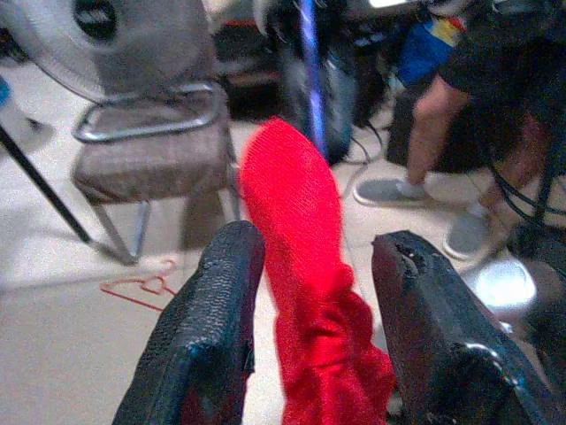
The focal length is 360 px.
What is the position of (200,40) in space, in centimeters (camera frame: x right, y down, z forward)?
(-24.4, -49.8, 101.5)

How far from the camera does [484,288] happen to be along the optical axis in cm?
36.1

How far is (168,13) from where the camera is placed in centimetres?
92.5

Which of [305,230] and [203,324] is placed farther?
[305,230]

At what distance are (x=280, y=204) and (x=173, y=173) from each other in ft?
2.81

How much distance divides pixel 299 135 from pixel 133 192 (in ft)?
3.01

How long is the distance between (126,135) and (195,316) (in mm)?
1025

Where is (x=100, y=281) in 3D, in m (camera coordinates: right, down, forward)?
(-0.586, 0.209, 1.128)

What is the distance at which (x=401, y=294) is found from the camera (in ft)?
0.25

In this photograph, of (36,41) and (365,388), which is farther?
(36,41)

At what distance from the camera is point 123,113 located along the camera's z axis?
1050 mm

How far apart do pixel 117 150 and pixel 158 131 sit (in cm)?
11.9

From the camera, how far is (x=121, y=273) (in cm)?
114.7

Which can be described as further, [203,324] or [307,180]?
[307,180]

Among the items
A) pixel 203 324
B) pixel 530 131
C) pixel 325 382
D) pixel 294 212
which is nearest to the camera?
pixel 203 324

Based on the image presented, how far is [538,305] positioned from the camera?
0.32m

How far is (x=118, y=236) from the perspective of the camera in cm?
107.3

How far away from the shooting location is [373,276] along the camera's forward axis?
100mm

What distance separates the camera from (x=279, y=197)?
13.4 centimetres

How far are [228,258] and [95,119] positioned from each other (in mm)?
1154

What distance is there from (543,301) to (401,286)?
0.33 metres

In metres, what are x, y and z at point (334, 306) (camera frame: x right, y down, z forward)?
(0.014, 0.027, 0.105)

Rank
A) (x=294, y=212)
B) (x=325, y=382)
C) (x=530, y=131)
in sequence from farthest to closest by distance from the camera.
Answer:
1. (x=530, y=131)
2. (x=294, y=212)
3. (x=325, y=382)
